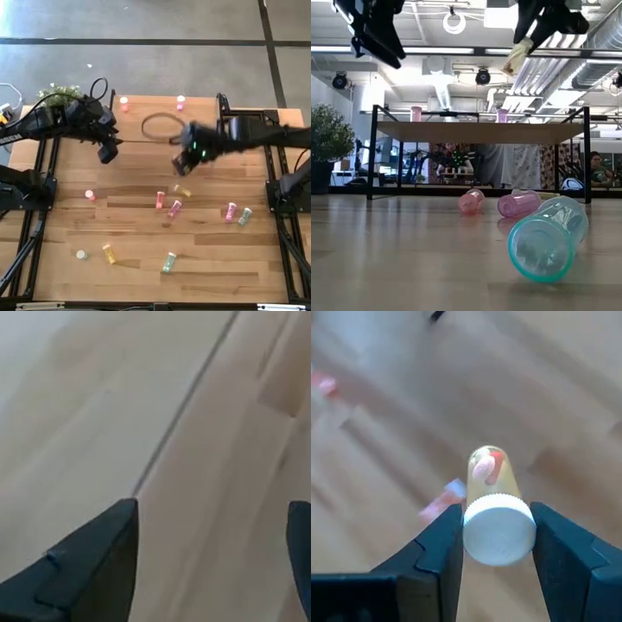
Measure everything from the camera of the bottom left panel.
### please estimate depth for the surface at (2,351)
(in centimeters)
23.8 cm.

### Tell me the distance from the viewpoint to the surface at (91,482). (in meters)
0.215 m.

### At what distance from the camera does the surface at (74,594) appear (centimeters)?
6.4 cm.

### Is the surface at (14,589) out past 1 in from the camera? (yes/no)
Yes.

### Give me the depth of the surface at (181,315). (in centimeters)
24.5 cm.

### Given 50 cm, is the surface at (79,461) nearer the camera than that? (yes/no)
Yes.

